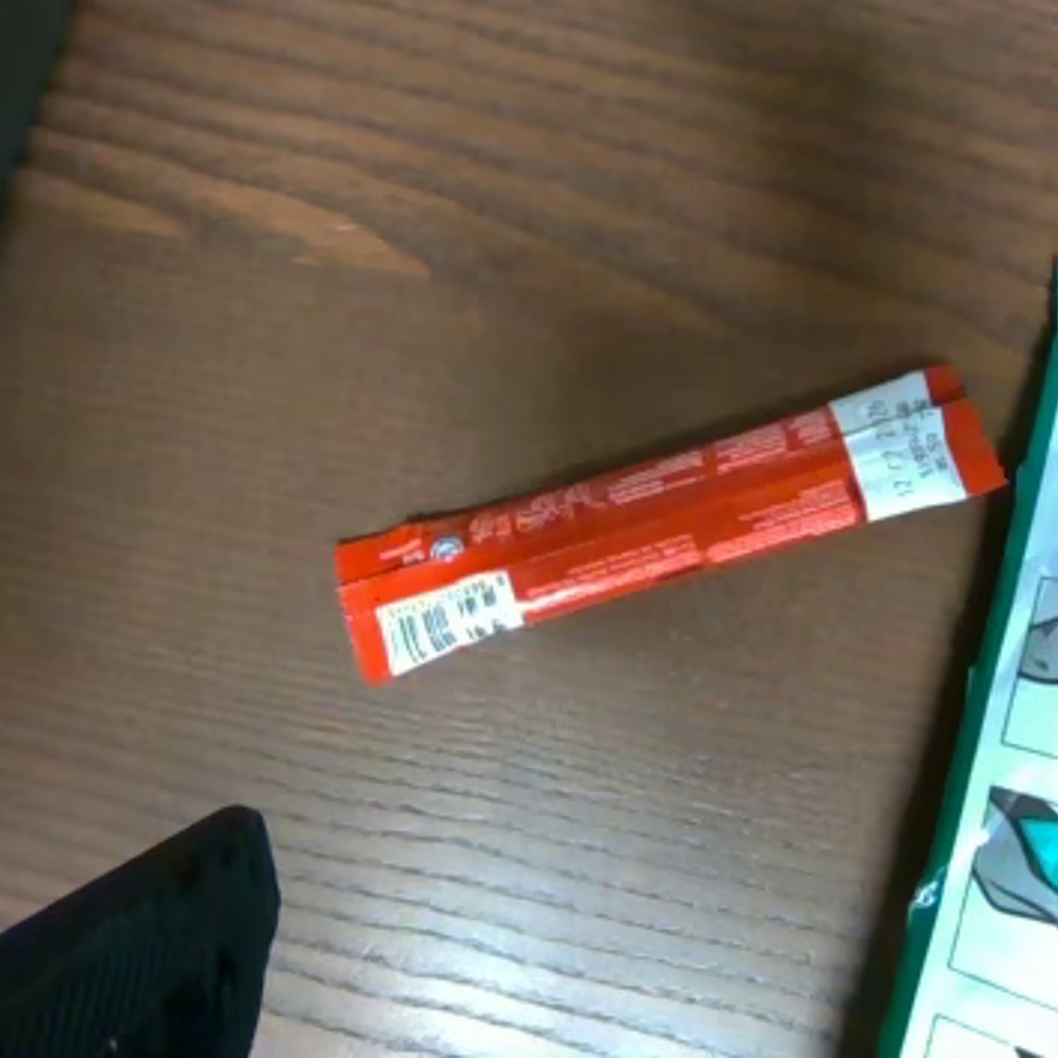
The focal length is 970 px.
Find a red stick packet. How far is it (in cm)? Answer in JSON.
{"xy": [485, 569], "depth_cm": 22.9}
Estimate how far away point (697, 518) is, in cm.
22.8
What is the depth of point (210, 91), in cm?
24.5
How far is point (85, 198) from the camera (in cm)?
24.1
